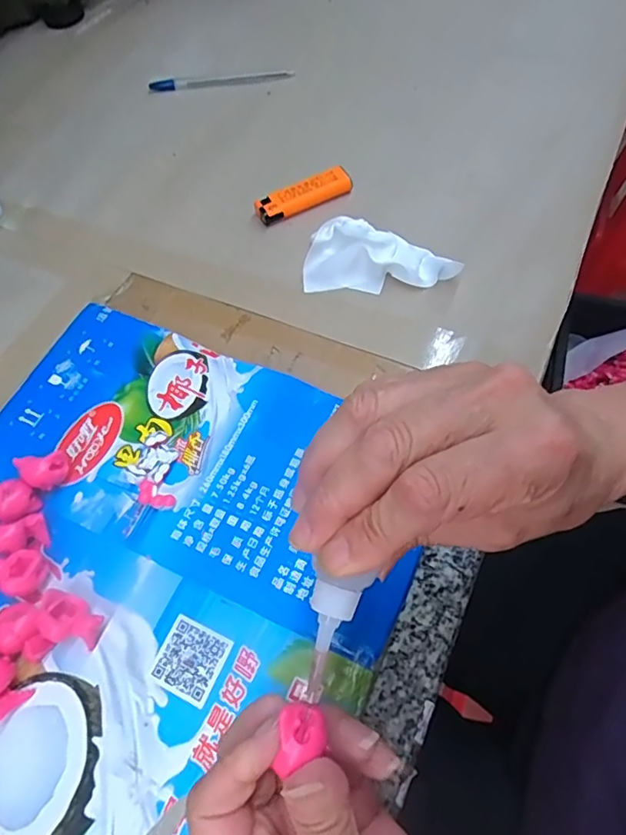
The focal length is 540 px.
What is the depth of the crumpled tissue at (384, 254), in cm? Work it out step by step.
Opposite edges: (304, 259), (462, 264)
Physical span ≈ 11.6 cm
Span in the image = √((462 - 304)² + (264 - 259)²) = 158 px
Depth = focal length · physical span / span in the image = 540 · 11.6 / 158 = 39.6 cm
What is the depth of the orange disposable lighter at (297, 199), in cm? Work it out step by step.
Opposite edges: (256, 215), (349, 177)
Physical span ≈ 8.2 cm
Span in the image = √((349 - 256)² + (215 - 177)²) = 100 px
Depth = focal length · physical span / span in the image = 540 · 8.2 / 100 = 44.3 cm
